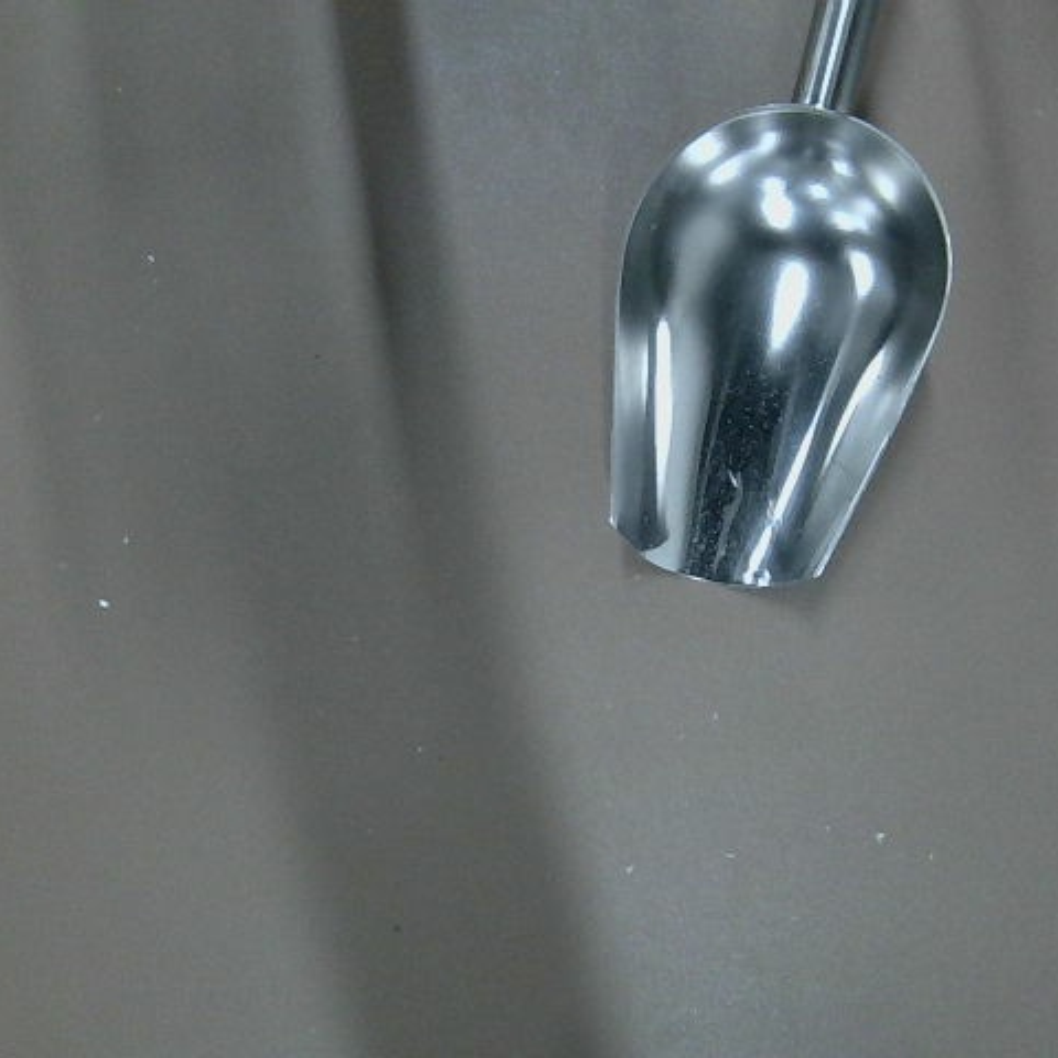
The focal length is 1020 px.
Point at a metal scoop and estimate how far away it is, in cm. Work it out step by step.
Location: (783, 285)
Edges: (625, 266), (941, 312)
Size in the image = √((941 - 625)² + (312 - 266)²) = 319 px
Real size ≈ 9.6 cm
Depth = focal length · real size / size in the image = 1020 · 9.6 / 319 = 30.7 cm
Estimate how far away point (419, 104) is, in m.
0.337
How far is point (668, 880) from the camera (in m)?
0.346
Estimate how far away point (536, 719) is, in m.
0.345
